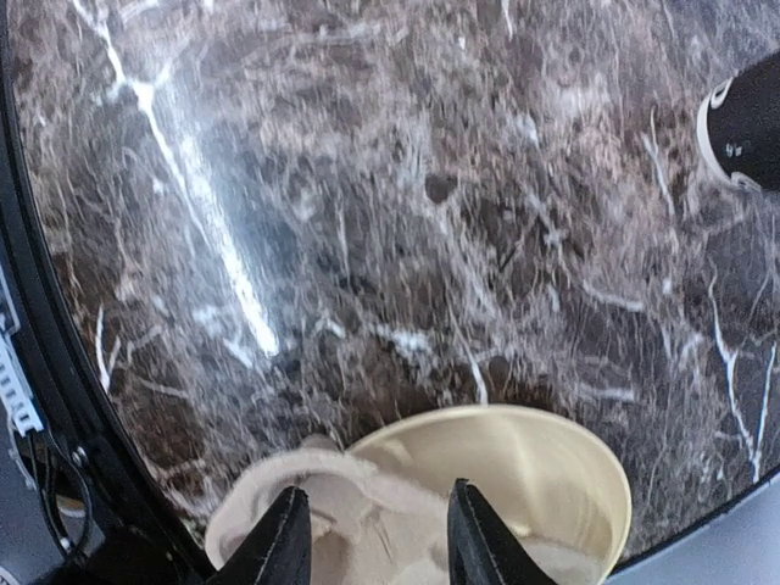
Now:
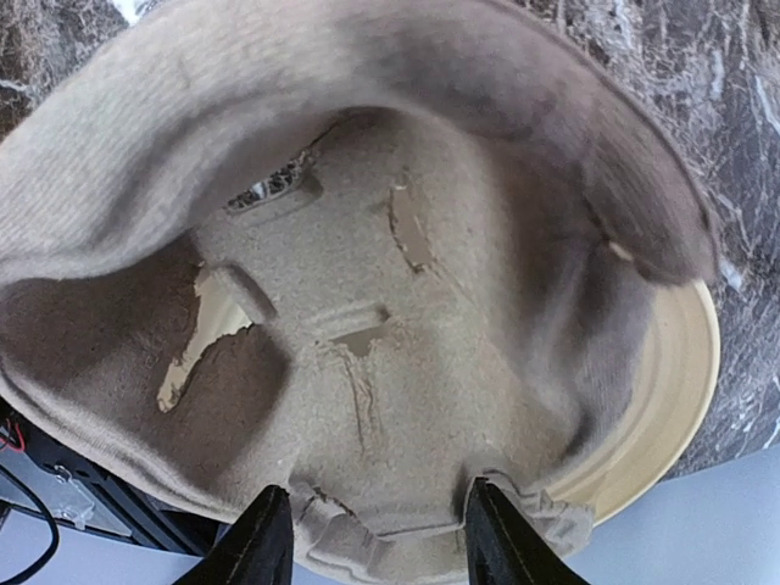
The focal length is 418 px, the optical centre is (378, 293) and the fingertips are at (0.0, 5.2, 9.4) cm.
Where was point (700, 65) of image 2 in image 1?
[540, 299]
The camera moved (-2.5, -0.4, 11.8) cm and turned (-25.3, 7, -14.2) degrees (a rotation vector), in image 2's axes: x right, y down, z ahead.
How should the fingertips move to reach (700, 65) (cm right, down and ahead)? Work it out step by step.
In image 1: (540, 299)
Lens distortion: too large to triangulate
Depth by eye ≈ 8.2 cm
Right of the camera ≈ 9.1 cm
Down from the camera ≈ -6.5 cm
From the fingertips = (right, down, depth) - fingertips = (9.1, -6.5, 8.2) - (0.0, 5.2, 9.4) = (9.1, -11.7, -1.2) cm
Would the fingertips close on that exact spot? no
